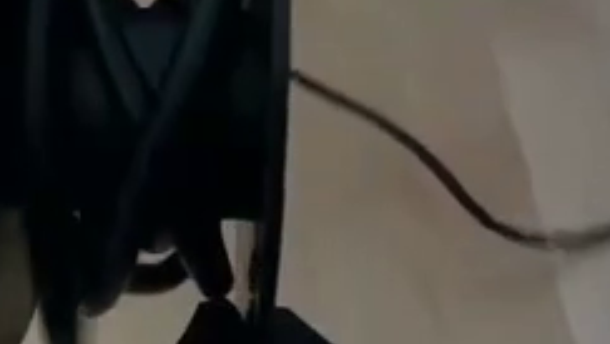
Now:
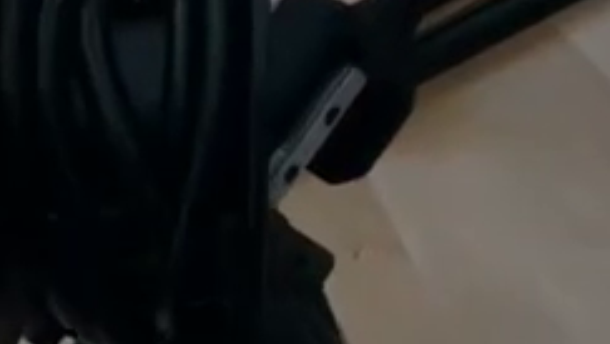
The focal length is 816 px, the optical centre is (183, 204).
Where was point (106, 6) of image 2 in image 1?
moved
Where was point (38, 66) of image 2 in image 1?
moved
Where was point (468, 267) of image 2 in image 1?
out of view
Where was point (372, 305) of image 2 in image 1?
out of view
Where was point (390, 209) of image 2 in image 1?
out of view
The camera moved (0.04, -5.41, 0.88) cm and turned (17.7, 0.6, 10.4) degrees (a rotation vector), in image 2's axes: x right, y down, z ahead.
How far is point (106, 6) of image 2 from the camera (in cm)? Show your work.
In image 1: it moved, so can't triangulate
Depth by eye ≈ 11.1 cm
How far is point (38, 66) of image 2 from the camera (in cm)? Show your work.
In image 1: it moved, so can't triangulate
Depth by eye ≈ 10.9 cm
